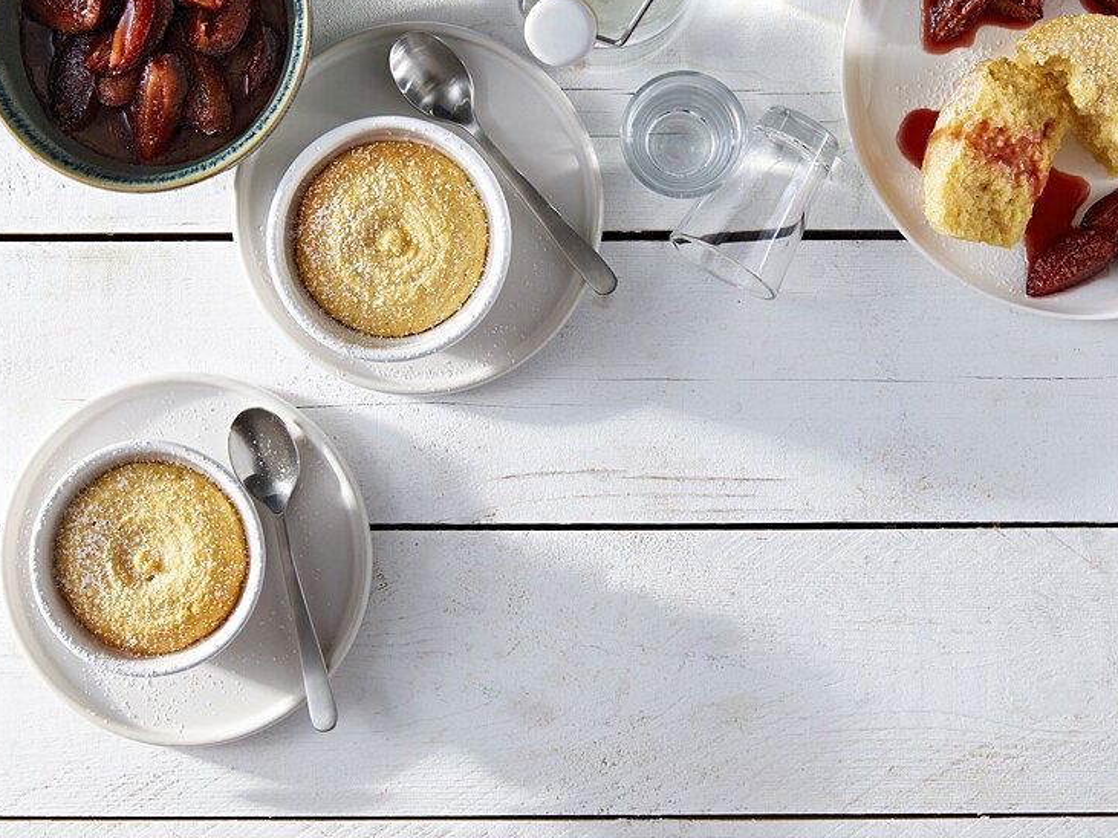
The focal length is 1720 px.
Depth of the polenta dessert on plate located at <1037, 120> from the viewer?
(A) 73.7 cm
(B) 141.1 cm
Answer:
(A)
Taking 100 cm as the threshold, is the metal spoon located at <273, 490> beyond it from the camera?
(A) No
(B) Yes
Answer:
(A)
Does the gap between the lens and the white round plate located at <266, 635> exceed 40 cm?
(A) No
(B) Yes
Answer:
(B)
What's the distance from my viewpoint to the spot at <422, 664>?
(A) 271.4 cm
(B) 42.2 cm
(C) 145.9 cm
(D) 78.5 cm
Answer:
(D)
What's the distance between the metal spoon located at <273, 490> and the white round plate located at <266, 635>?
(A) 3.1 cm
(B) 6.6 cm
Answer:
(B)
